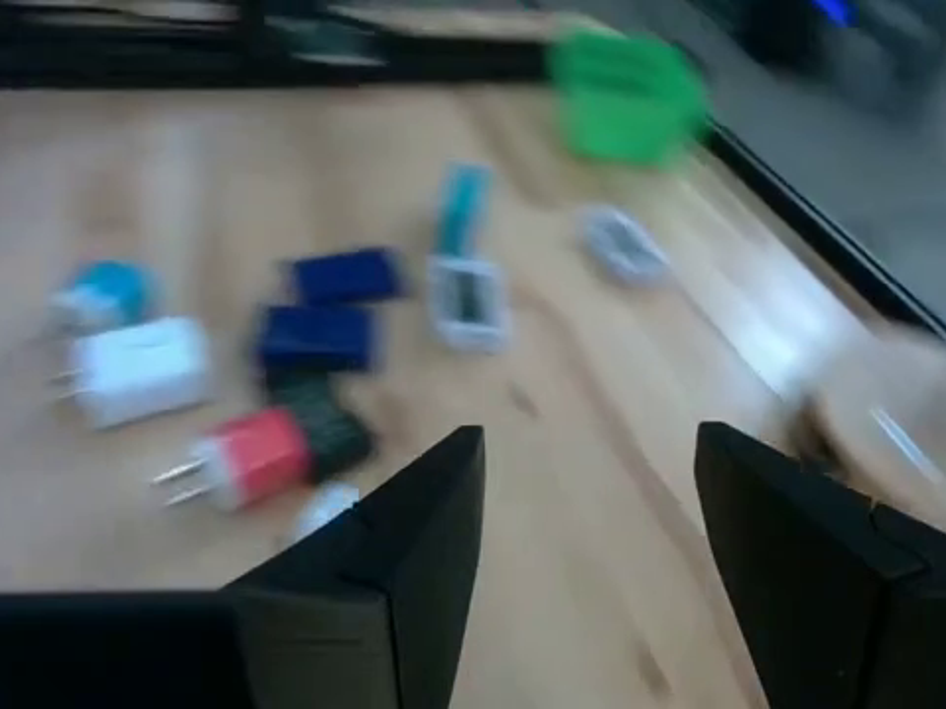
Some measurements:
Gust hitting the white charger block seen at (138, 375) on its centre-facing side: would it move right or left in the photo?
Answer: left
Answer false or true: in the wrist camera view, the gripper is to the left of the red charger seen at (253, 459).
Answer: false
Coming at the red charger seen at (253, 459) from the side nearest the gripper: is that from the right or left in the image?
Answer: right
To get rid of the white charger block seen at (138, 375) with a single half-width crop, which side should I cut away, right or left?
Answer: left
